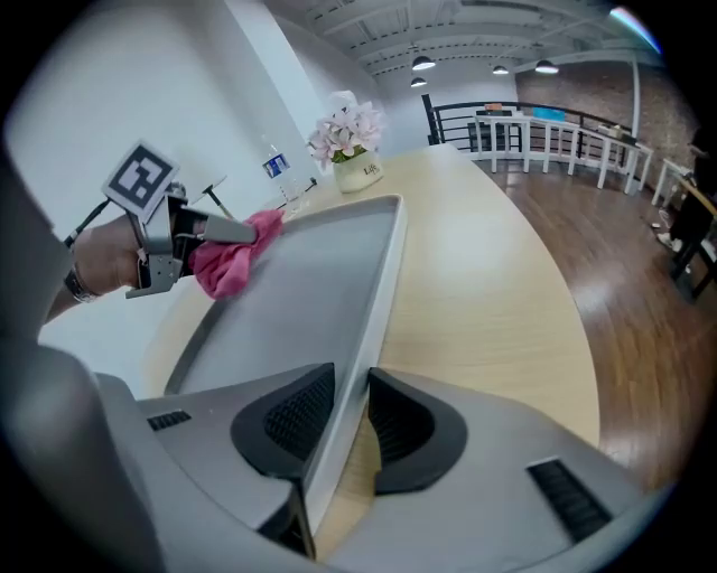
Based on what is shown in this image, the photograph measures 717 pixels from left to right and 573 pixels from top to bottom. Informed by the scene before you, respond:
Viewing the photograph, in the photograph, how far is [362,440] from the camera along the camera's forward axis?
0.278 feet

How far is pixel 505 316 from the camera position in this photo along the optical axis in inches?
4.02

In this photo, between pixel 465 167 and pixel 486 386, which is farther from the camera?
pixel 465 167

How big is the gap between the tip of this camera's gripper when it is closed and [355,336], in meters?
0.027

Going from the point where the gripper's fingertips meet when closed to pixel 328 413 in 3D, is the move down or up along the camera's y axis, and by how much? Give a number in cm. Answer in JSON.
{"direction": "down", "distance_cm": 3.0}

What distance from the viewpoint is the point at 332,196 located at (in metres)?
0.440

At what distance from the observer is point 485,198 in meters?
0.199

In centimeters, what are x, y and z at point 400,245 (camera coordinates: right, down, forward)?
(4.9, -4.1, 17.5)

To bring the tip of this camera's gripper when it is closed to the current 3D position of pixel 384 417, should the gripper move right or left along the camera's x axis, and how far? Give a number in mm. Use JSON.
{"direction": "right", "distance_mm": 24}

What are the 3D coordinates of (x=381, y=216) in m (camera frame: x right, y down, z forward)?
(0.038, -0.096, 0.229)

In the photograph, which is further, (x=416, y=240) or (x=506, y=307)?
(x=416, y=240)

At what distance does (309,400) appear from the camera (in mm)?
75

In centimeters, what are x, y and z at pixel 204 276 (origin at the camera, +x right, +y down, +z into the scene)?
(-19.3, -0.9, 17.5)

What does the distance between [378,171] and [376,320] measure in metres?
0.412

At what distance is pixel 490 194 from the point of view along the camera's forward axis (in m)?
0.202

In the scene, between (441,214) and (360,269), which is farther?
(441,214)

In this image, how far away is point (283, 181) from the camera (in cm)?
38.7

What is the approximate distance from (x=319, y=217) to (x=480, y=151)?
3.449 meters

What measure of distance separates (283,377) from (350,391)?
0.043 m

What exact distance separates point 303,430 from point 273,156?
1.692ft

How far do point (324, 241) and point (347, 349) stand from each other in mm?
156

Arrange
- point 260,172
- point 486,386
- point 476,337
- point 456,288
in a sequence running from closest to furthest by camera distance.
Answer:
point 486,386, point 476,337, point 456,288, point 260,172

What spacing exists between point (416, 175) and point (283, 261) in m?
0.347

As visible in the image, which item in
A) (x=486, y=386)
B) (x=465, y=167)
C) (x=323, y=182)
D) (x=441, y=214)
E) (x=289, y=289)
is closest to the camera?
(x=486, y=386)

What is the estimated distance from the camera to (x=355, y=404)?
0.099 meters

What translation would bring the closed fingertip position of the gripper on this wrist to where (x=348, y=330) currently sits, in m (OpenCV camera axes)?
(0.002, -0.015, 0.027)

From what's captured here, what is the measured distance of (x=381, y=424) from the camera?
0.271 feet
